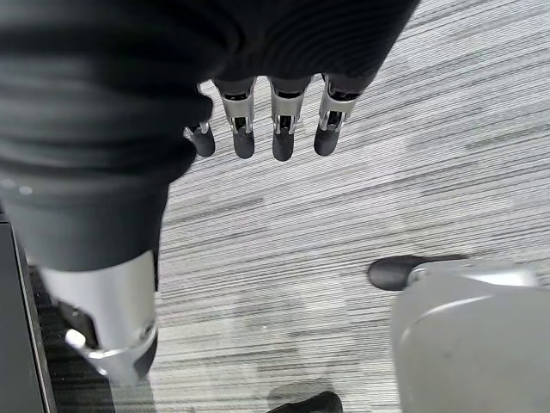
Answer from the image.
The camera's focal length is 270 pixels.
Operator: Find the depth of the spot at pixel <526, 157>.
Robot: About 47.2 cm.
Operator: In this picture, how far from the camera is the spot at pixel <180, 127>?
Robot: About 6.4 cm.
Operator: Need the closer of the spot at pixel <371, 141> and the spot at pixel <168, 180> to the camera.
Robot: The spot at pixel <168, 180>.
